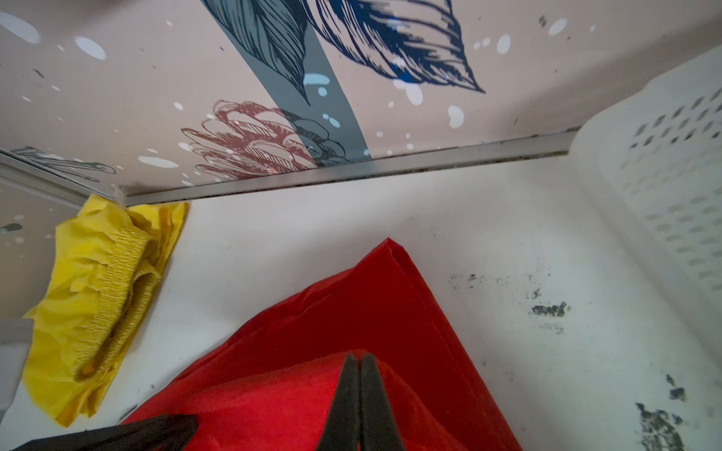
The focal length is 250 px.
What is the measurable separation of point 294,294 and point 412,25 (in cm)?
27.8

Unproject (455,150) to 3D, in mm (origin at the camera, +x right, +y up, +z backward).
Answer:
(120, 83, -316)

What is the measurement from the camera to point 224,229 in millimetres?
384

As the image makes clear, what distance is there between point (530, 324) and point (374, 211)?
0.181m

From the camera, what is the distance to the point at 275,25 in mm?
228

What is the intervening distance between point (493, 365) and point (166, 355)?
39.5cm

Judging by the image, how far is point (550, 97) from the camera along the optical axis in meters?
0.257

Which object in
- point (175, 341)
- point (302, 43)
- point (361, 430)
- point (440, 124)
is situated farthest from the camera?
point (175, 341)

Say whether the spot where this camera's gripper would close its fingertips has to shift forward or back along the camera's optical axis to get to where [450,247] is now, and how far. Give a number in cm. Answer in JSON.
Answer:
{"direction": "forward", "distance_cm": 16.5}

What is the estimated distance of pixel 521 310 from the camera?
0.719 feet

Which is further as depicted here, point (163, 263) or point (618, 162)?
point (163, 263)

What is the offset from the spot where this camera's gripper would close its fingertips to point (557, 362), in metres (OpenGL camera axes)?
(0.156, -0.053, -0.105)

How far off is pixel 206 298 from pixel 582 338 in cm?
41.4

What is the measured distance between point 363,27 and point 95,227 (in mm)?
486

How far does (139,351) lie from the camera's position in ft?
1.167

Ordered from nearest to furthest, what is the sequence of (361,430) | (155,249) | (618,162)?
1. (361,430)
2. (618,162)
3. (155,249)

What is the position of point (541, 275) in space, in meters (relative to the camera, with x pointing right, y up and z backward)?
(0.160, -0.044, -0.223)

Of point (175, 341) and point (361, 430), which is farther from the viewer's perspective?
point (175, 341)

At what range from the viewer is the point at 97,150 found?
1.385 feet

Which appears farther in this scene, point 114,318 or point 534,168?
point 114,318

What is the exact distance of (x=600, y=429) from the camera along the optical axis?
0.178m

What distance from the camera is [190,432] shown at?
172 millimetres

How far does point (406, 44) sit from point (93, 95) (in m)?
0.387

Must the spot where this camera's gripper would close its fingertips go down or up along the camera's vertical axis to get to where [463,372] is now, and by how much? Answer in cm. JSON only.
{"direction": "down", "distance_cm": 6.6}

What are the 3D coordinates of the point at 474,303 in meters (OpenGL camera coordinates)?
(0.106, -0.070, -0.234)

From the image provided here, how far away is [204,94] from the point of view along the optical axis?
0.993ft

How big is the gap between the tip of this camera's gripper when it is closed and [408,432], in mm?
65
